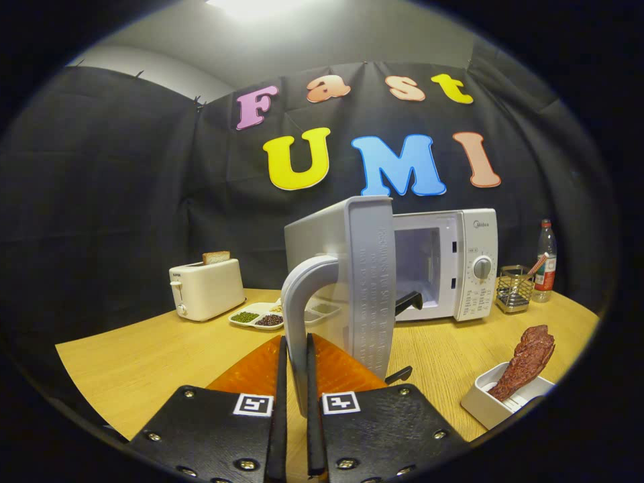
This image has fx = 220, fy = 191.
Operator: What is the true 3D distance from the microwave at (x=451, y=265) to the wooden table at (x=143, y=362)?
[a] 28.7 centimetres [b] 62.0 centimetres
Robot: [b]
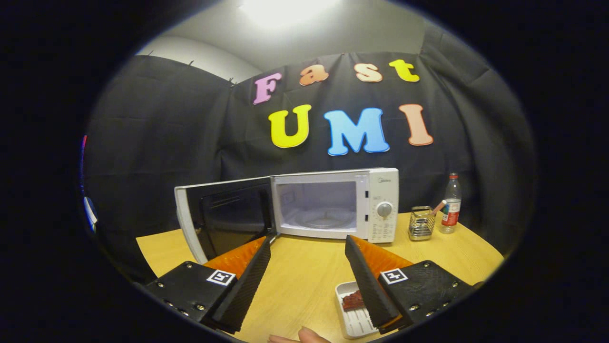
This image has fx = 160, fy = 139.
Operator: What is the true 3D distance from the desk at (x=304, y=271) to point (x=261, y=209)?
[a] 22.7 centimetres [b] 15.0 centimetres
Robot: [a]
